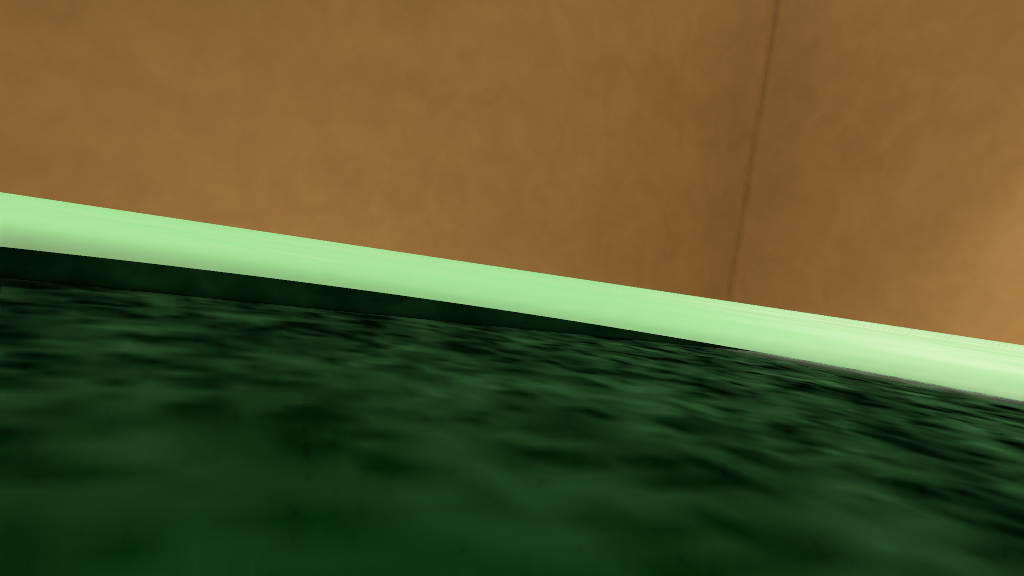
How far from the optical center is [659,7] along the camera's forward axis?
678.9cm

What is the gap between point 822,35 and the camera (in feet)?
22.924

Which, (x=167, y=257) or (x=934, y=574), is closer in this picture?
(x=167, y=257)

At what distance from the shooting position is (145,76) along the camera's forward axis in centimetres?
466.9

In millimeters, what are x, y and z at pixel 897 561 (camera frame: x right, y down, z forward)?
(101, 72, 169)

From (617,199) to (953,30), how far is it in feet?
10.962

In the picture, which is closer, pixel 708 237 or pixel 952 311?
pixel 952 311

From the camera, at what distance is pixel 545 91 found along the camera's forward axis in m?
6.243

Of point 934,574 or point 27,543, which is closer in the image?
point 27,543

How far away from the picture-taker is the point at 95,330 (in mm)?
316

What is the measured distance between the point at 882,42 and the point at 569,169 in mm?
3345

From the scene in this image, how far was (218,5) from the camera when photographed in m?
4.845

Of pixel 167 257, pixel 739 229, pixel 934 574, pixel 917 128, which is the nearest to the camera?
pixel 167 257

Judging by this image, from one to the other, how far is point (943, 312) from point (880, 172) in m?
1.495

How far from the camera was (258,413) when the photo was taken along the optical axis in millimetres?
216

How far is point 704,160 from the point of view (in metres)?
7.302

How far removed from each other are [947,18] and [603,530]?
7373mm

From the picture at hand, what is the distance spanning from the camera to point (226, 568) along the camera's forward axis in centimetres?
11.6

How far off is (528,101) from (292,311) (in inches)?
233.98

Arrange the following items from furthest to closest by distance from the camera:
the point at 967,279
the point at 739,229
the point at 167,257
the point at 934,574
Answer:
the point at 739,229 → the point at 967,279 → the point at 934,574 → the point at 167,257

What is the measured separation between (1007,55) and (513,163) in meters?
4.288

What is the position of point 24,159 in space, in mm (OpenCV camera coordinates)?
(-3334, -879, 4386)

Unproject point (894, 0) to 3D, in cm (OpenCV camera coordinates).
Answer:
(376.7, -283.2, 631.5)
